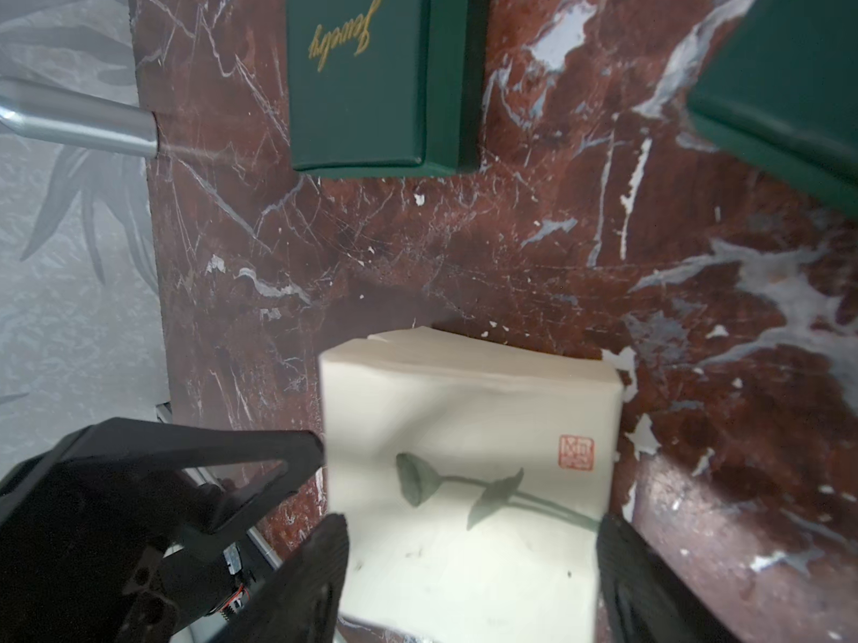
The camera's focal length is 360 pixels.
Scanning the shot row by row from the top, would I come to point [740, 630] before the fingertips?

No.

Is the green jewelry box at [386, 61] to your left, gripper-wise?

Yes.

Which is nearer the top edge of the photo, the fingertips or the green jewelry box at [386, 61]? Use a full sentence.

The green jewelry box at [386, 61] is closer to the top edge than the fingertips.

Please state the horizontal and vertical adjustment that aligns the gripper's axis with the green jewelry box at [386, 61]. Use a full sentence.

Aligning the claw with the green jewelry box at [386, 61] in the gripper's own frame takes 2.8 cm to the left and 10.7 cm up.

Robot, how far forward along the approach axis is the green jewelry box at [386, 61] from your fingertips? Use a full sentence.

Depth-wise, along the approach, the green jewelry box at [386, 61] lies in front of the fingers by 8.0 cm.

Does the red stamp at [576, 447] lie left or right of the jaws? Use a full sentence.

Relative to my fingers, the red stamp at [576, 447] is on my right.

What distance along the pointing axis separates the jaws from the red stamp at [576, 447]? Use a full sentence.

Along the tool axis, the red stamp at [576, 447] sits beyond the tool tip by 0.9 cm.

